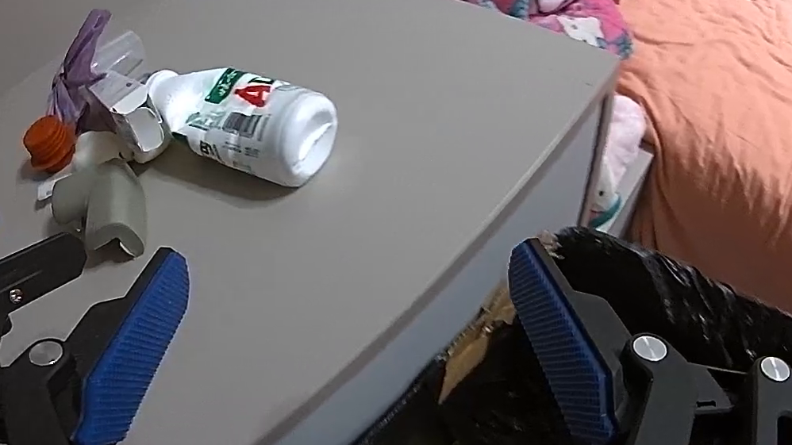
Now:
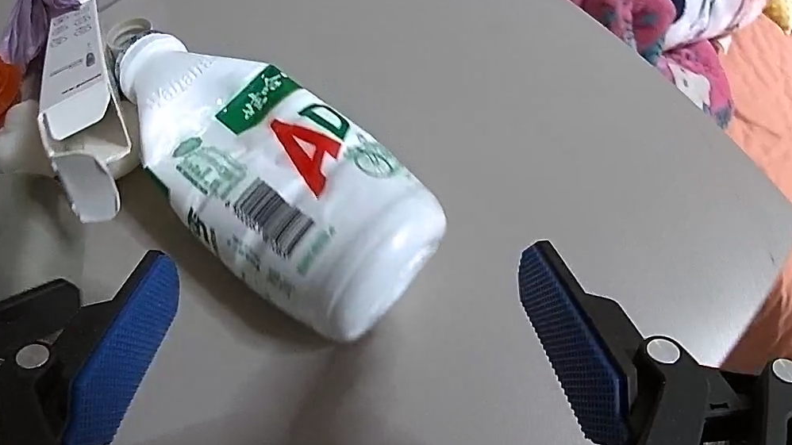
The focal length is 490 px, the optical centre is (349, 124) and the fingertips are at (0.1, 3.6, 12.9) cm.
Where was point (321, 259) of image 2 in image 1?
[266, 129]
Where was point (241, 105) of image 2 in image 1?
[217, 90]
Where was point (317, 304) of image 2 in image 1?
[271, 154]
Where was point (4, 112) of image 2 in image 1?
[68, 151]
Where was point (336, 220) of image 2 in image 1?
[271, 110]
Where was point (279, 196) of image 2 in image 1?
[243, 114]
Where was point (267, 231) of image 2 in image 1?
[240, 130]
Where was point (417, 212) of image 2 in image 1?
[310, 96]
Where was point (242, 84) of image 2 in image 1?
[215, 80]
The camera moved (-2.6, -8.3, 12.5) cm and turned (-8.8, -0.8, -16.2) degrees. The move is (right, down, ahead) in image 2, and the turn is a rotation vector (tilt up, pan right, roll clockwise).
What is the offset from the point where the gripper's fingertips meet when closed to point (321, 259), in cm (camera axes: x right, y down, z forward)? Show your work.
Match in image 1: (266, 129)
Lens distortion: small
With the camera's turn undone = (266, 129) rotated by (8.8, 0.8, 16.2) degrees = (284, 32)
Shift in y = 32 - 259 = -227 px
Pixels from centre = 32 - 124 = -92 px
Depth = (focal length × move down - pixels from centre × move ahead) / shift = (490 × (-8.3) - (-92) × 12.5) / (-227) = (-4067 - (-1150)) / (-227) = -2917 / (-227) = 12.9 cm
Right of the camera ≈ -0.8 cm
Down from the camera ≈ 3.7 cm
Offset = (right, down, depth) - fingertips = (-0.8, 3.7, 12.9) - (0.1, 3.6, 12.9) = (-0.9, 0.1, 0.0) cm
Between the fingers? yes
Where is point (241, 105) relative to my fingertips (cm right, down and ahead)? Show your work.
Match in image 1: (217, 90)
Lens distortion: small
With the camera's turn undone = (217, 90) rotated by (8.8, 0.8, 16.2) degrees = (246, -22)
Shift in y = -22 - 105 = -127 px
Pixels from centre = -22 - 124 = -146 px
Depth = (focal length × move down - pixels from centre × move ahead) / shift = (490 × (-8.3) - (-146) × 12.5) / (-127) = (-4067 - (-1825)) / (-127) = -2242 / (-127) = 17.7 cm
Right of the camera = (x - centre x) × depth / focal length = (241 - 349) × 17.7 / 490 = -3.9 cm
Down from the camera = (y - centre y) × depth / focal length = (105 - 124) × 17.7 / 490 = -0.7 cm
Offset = (right, down, depth) - fingertips = (-3.9, -0.7, 17.7) - (0.1, 3.6, 12.9) = (-4.0, -4.3, 4.8) cm
Between the fingers? no
